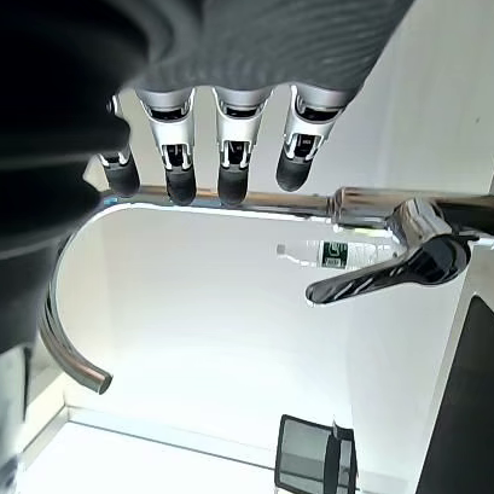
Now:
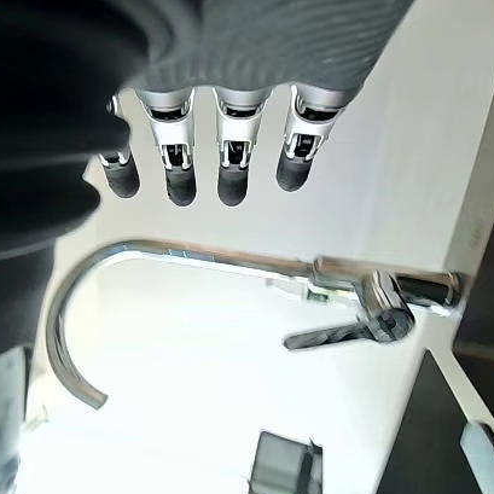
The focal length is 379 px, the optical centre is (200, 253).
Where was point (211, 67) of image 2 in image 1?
on the gripper
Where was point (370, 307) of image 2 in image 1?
[409, 239]
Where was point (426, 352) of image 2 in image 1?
[474, 299]
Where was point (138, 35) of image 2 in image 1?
on the gripper
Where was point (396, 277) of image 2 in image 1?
[437, 203]
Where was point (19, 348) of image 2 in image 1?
on the gripper
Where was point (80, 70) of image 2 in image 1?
on the gripper
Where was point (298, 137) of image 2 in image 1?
on the gripper
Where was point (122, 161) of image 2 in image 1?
on the gripper
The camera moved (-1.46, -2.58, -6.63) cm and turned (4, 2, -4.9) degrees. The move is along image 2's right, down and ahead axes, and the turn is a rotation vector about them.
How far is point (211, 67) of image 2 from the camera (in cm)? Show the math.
In image 1: it moves with the camera, so can't triangulate
Estimated depth: about 8.5 cm
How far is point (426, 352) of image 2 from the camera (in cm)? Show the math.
In image 1: (474, 299)
Lens distortion: small
Without the rotation = (474, 299) rotated by (-4, -2, 4.9) degrees = (452, 347)
Disparity in x = 452 - 426 = 26 px
Pixels from centre = 452 - 200 = 252 px
Depth = (focal length * move right - pixels from centre * move ahead) / disparity = (379 * (-1.46) - 252 * (-6.63)) / 26 = (-553.34 - (-1670.76)) / 26 = 1117.42 / 26 = 43.0 cm
